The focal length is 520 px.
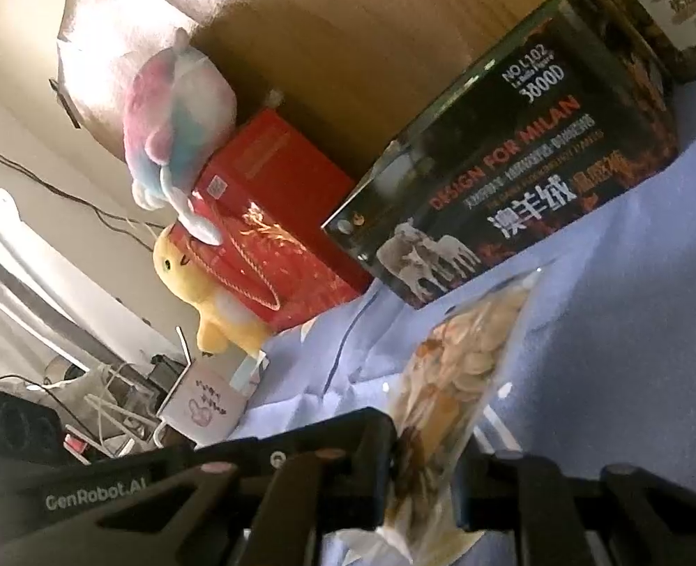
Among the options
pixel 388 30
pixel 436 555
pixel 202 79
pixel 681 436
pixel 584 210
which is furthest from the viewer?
pixel 202 79

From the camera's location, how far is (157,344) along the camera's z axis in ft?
2.946

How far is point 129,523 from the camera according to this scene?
7.1cm

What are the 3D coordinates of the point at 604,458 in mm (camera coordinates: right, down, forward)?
(69, 48, 124)

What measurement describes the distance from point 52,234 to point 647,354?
94.0cm

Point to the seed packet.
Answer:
[464,364]

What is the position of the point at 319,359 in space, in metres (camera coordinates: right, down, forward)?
(-0.026, 0.065, 0.446)

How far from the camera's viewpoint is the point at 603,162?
20.8 centimetres

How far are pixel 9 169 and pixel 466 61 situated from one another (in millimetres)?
842

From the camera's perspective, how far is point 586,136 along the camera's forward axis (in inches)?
8.05

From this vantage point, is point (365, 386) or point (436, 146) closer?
point (436, 146)

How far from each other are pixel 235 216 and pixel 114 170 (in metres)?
0.439

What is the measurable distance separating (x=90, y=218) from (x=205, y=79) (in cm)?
51.1

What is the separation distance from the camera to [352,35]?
43.2 cm

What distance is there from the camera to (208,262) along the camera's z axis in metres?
0.611

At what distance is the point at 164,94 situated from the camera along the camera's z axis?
0.460 m

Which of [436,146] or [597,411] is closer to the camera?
[597,411]

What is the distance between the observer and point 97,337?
3.721 ft
